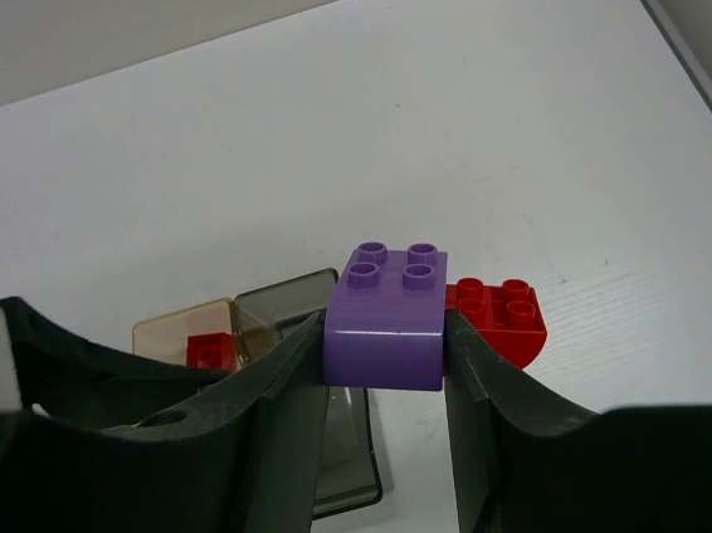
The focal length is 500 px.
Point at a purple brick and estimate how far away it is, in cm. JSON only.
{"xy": [384, 323], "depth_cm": 12.8}
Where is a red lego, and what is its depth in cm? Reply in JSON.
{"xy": [505, 313], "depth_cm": 16.5}
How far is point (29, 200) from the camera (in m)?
0.510
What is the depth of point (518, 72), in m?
0.484
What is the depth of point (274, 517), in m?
0.083
